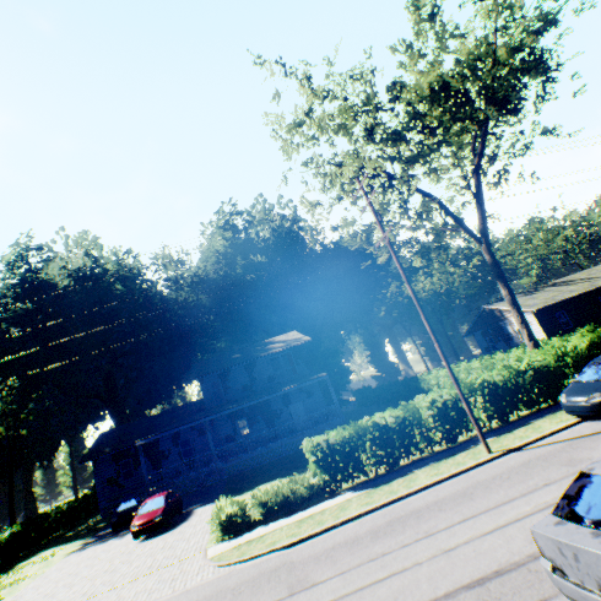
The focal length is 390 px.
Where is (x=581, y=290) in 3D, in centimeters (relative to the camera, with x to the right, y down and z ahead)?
(2593, -113, 3864)

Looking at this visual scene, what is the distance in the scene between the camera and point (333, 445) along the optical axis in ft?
56.8

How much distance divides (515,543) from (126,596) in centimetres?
1188

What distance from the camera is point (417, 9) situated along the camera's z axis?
719 inches

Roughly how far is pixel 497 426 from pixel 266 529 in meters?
11.2

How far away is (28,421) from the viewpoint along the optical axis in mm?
69658

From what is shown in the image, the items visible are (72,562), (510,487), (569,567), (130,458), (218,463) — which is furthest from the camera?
(130,458)

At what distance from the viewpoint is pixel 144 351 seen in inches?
1863

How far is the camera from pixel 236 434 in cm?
3483

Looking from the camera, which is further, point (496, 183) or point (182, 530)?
point (496, 183)

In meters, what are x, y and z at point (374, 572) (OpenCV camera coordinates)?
(1.56, 5.92, 9.34)

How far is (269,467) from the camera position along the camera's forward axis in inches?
1269

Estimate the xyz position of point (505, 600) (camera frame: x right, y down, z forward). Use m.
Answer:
(3.22, 4.73, 6.96)

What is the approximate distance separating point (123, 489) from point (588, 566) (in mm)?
34692

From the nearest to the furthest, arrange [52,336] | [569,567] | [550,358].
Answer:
[569,567]
[550,358]
[52,336]

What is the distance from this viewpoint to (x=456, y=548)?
9.14 meters

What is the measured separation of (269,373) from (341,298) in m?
27.7

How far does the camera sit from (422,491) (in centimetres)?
1375

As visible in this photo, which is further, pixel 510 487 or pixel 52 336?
pixel 52 336

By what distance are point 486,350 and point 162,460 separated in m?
35.6

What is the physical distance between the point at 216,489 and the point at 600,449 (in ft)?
84.1

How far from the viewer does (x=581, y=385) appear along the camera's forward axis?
15479 millimetres
